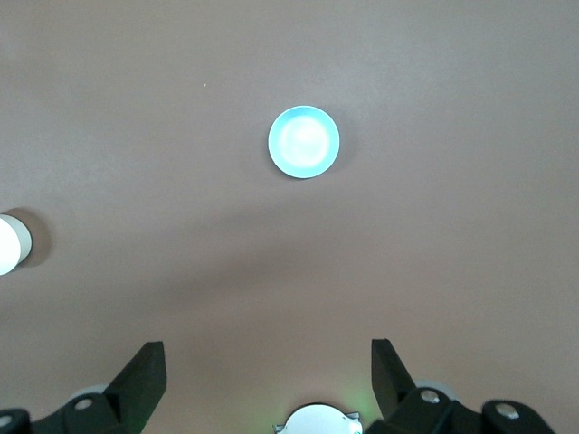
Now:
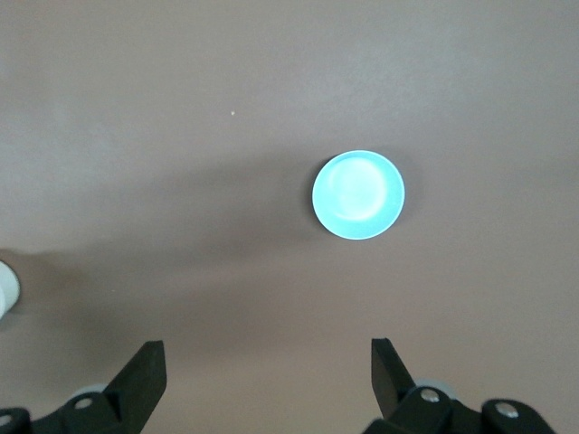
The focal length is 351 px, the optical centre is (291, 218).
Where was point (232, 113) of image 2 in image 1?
[204, 85]
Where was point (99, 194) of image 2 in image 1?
[100, 156]
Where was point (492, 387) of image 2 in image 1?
[430, 306]
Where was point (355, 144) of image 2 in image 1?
[301, 103]
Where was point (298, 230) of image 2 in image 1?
[261, 177]
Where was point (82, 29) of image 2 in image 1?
[86, 23]
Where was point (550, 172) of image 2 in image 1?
[453, 119]
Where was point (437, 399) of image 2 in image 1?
on the gripper
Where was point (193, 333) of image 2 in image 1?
[179, 273]
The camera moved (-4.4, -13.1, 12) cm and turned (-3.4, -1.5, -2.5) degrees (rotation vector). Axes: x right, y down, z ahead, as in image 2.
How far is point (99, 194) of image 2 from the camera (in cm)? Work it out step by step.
Match in image 1: (100, 156)
Lens distortion: small
Corrected for the turn = (100, 156) rotated by (3.4, 1.5, 2.5) degrees = (113, 127)
Shift in y = 127 - 194 = -67 px
Pixels from centre = 127 - 218 = -91 px
Depth = (focal length · move down - pixels from centre · move ahead) / shift = (351 · (-13.1) - (-91) · 12) / (-67) = (-4598.1 - (-1092)) / (-67) = -3506.1 / (-67) = 52.3 cm
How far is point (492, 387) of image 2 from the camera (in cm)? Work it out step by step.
Match in image 1: (430, 306)
Lens distortion: small
Corrected for the turn = (430, 306) rotated by (3.4, 1.5, 2.5) degrees = (435, 291)
Shift in y = 291 - 387 = -96 px
Pixels from centre = 291 - 218 = 73 px
Depth = (focal length · move down - pixels from centre · move ahead) / shift = (351 · (-13.1) - 73 · 12) / (-96) = (-4598.1 - 876) / (-96) = -5474.1 / (-96) = 57.0 cm
